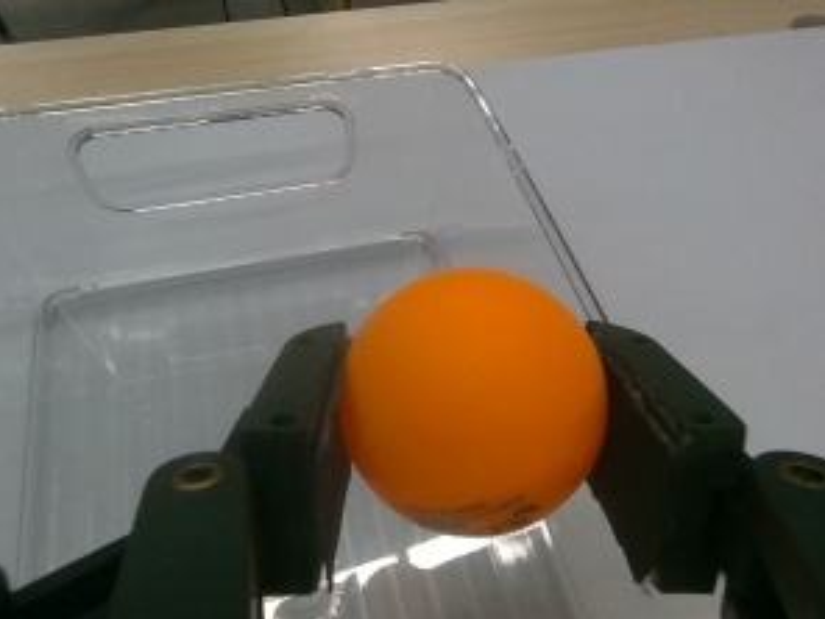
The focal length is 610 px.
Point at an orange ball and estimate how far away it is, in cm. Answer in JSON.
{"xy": [475, 394], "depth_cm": 6.7}
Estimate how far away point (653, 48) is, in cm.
33.4
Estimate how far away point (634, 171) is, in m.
0.280
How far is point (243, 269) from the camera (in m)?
0.237
